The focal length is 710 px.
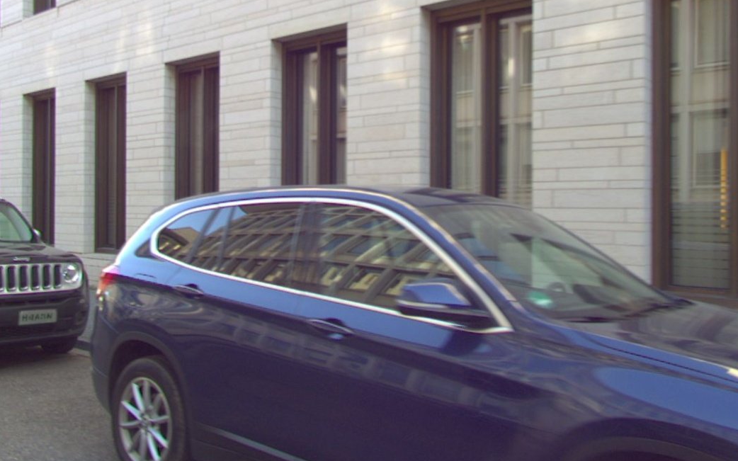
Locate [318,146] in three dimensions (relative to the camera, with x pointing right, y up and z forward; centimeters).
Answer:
(-69, 111, 957)

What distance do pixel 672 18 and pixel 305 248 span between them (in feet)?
16.0

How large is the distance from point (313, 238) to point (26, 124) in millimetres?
12621

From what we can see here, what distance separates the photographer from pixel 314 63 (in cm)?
950

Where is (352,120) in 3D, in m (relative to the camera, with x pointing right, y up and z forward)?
(-0.22, 1.39, 9.10)

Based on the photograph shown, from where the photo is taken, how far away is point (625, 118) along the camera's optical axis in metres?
6.44

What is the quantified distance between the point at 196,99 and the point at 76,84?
2.88 m

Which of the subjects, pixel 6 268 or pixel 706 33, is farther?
pixel 706 33

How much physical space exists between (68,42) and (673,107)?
1042 cm

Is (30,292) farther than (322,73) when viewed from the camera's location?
No

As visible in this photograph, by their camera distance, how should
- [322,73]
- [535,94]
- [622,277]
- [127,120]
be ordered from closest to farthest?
[622,277] → [535,94] → [322,73] → [127,120]

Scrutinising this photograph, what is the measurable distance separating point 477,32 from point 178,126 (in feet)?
16.9

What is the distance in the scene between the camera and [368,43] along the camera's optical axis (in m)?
8.22

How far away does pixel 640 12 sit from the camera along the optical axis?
634cm

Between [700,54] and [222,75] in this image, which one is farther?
[222,75]

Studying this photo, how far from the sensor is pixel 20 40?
13661mm

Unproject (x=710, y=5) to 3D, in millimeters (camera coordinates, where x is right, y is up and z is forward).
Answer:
(3123, 2014, 6575)

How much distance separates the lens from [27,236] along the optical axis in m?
7.61

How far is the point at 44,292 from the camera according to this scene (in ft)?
21.2

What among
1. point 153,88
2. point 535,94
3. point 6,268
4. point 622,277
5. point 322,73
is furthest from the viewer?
point 153,88

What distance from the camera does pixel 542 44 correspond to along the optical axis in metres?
7.58

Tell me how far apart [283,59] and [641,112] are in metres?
4.83

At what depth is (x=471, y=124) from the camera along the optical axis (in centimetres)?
813
